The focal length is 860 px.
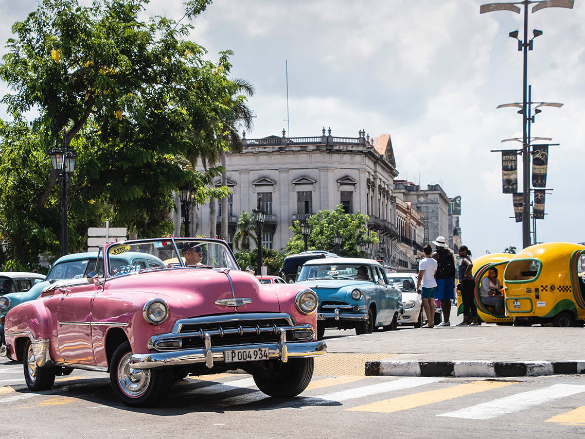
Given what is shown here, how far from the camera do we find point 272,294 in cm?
821

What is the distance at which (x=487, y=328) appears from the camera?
17.9 metres

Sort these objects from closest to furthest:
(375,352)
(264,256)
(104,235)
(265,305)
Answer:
(265,305) → (375,352) → (104,235) → (264,256)

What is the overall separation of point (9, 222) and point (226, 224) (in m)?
31.0

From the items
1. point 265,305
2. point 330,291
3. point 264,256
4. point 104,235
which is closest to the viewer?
point 265,305

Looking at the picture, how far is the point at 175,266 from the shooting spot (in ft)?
28.9

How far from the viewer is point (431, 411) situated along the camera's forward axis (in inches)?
295

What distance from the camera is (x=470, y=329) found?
1754 cm

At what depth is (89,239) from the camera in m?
26.3

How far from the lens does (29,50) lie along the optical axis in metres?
29.0

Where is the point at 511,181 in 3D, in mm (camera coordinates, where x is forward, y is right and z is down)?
(29316, 7472, -1298)

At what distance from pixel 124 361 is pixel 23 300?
29.2 ft

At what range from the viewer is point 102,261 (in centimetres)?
935

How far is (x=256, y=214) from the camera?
40323 mm

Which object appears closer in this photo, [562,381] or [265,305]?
[265,305]

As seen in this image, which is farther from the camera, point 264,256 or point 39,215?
point 264,256

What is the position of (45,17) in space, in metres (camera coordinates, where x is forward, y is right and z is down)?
(29.11, -8.45, -6.90)

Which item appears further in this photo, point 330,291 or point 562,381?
point 330,291

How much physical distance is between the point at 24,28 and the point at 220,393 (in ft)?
76.0

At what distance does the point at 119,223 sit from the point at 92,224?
2522mm

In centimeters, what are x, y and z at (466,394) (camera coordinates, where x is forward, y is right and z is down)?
(867, 175, 176)

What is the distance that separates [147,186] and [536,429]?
23.8m

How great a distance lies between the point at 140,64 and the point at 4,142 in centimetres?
618
